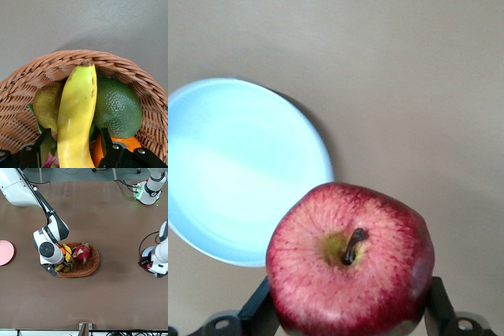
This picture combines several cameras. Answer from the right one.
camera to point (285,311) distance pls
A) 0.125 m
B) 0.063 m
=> A
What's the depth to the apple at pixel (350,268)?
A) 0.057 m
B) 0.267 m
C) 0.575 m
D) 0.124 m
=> D
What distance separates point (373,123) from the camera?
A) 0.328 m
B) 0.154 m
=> A
